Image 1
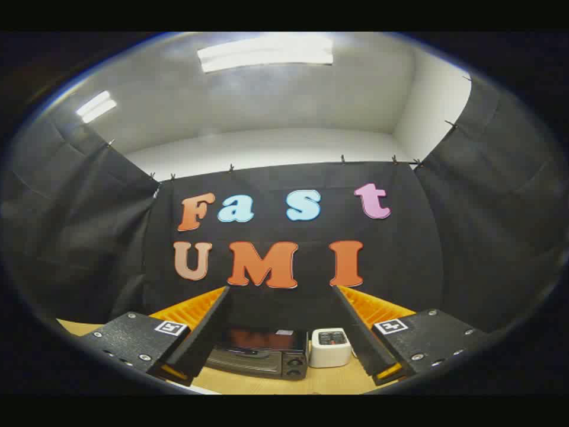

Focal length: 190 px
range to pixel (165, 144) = 2.36 m
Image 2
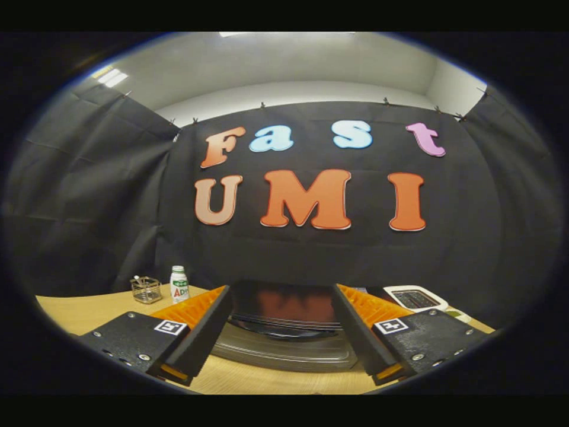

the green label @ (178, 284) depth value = 0.51 m
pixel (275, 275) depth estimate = 0.74 m
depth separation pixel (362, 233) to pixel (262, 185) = 0.15 m
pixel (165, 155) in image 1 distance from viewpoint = 2.23 m
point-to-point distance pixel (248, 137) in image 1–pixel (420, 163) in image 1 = 2.04 m
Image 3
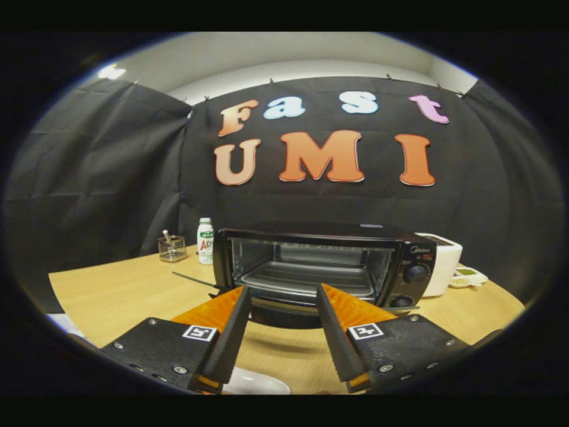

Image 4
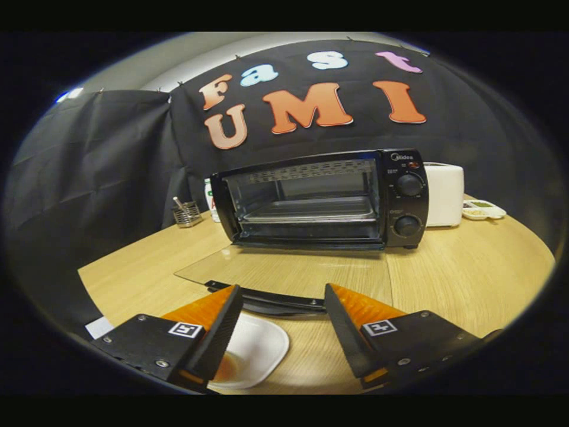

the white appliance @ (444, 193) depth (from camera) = 0.26 m
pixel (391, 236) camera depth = 0.24 m
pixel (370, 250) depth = 0.26 m
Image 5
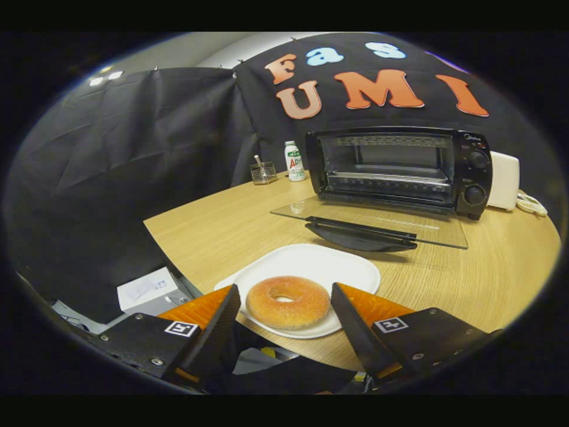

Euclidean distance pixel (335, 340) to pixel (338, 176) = 0.37 m
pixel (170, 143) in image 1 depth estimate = 2.35 m
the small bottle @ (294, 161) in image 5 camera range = 0.73 m
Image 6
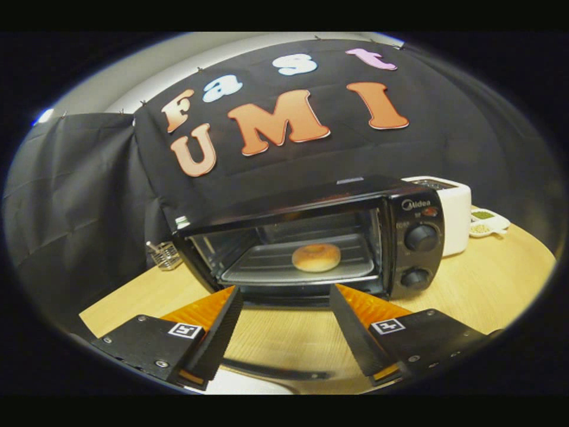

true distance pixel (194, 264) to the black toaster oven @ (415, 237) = 0.30 m
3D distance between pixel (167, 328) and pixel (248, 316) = 0.23 m
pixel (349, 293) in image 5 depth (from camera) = 0.12 m
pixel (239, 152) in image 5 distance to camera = 1.18 m
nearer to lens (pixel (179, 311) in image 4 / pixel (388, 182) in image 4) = pixel (179, 311) in image 4
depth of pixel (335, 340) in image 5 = 0.12 m
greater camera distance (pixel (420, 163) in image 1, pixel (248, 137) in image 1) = pixel (248, 137) in image 1
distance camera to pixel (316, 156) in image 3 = 0.79 m
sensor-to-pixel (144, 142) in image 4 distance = 0.84 m
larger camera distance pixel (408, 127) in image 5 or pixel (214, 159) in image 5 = pixel (214, 159) in image 5
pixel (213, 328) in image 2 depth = 0.09 m
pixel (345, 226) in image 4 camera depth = 0.29 m
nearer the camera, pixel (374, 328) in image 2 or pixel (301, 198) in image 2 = pixel (374, 328) in image 2
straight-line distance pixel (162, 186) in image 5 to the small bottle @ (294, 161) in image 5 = 0.70 m
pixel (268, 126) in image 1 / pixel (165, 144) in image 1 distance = 1.65 m
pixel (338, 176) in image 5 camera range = 0.41 m
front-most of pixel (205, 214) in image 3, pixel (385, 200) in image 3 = pixel (385, 200) in image 3
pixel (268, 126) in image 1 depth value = 2.32 m
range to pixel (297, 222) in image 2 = 0.75 m
